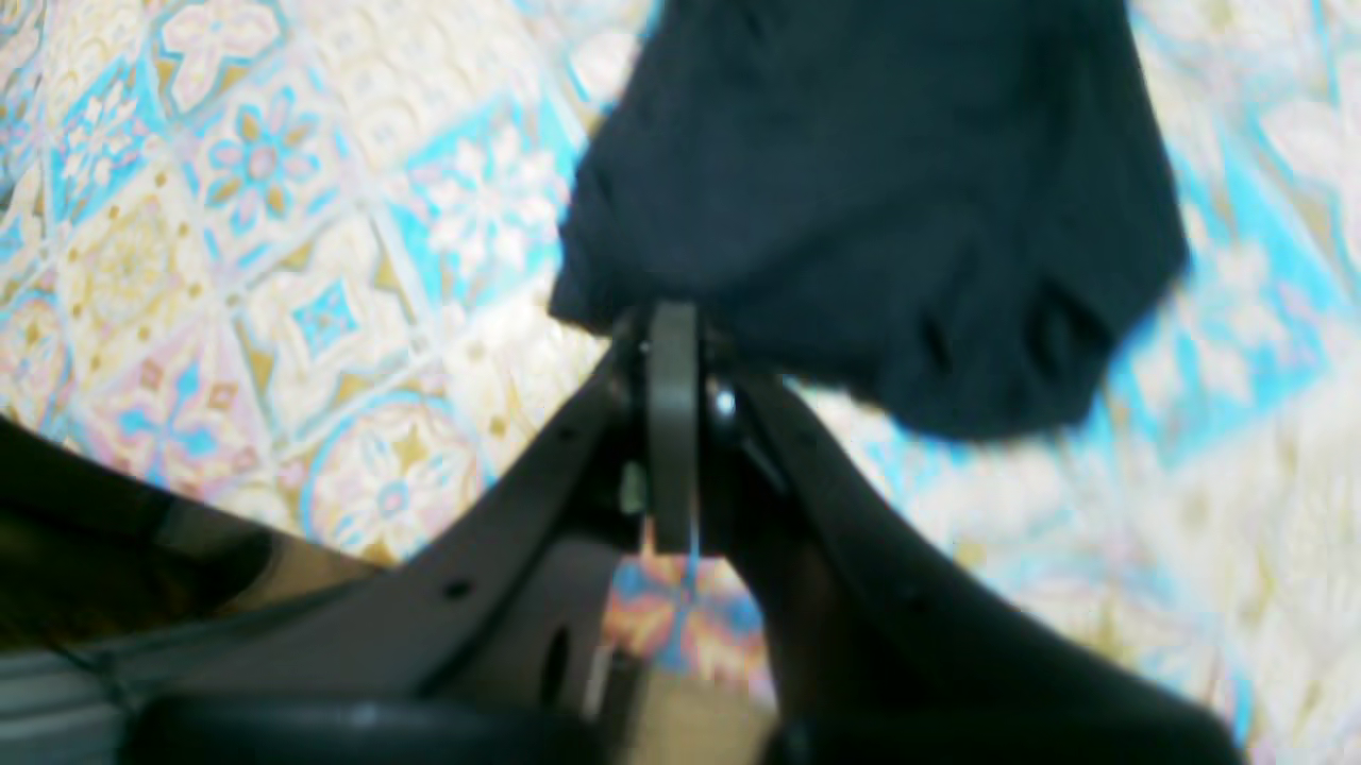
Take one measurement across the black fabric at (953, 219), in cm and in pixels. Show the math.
Real span: about 20.9 cm
Edges: (565, 219), (1178, 219)
Apparent span = 1178 - 565 = 613 px
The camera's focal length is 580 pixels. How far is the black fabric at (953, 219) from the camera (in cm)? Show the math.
Distance from the camera = focal length * real span / apparent span = 580 * 20.9 / 613 = 19.8 cm
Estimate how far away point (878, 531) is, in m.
0.066
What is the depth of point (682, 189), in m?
0.221
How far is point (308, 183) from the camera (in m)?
0.261
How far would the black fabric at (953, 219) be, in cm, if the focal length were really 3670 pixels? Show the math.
Distance from the camera = focal length * real span / apparent span = 3670 * 20.9 / 613 = 125.1 cm
